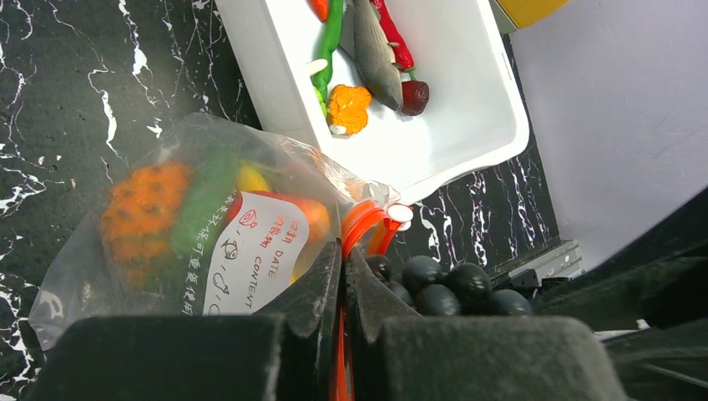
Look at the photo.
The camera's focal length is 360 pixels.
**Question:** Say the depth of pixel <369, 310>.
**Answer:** around 8.0 cm

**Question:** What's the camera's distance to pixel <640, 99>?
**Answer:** around 64.4 cm

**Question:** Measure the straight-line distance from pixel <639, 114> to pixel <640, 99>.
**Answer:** around 2.7 cm

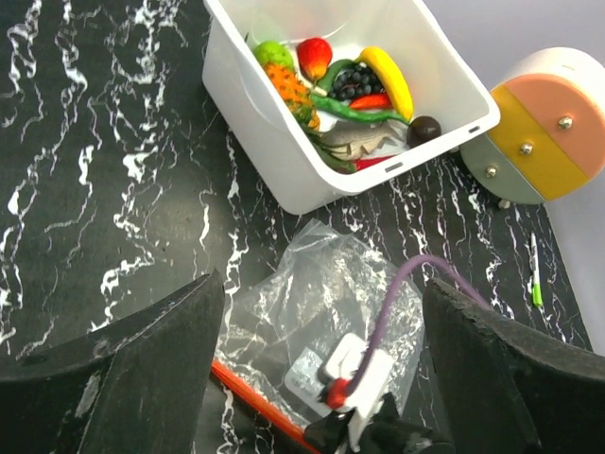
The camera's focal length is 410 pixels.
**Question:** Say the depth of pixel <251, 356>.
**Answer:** around 47.8 cm

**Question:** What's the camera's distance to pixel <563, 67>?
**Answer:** around 63.7 cm

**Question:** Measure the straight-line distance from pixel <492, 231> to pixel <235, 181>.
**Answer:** around 50.3 cm

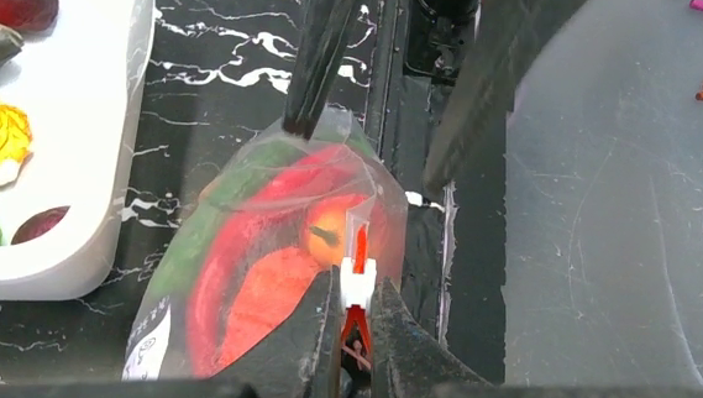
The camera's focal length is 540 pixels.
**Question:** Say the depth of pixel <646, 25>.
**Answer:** around 62.3 cm

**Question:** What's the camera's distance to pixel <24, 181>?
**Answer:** around 38.9 cm

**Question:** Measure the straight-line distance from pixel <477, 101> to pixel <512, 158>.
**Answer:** around 39.6 cm

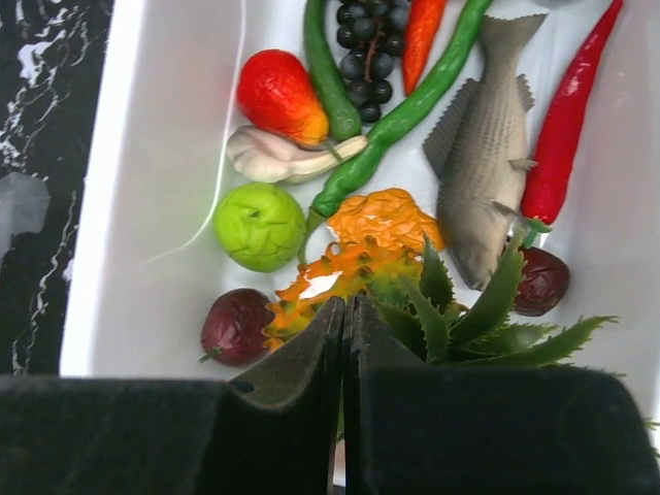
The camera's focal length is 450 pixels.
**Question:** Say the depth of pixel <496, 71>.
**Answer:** around 32.1 cm

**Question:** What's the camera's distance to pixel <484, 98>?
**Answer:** around 32.1 cm

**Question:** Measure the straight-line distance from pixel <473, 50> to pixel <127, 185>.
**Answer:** around 26.6 cm

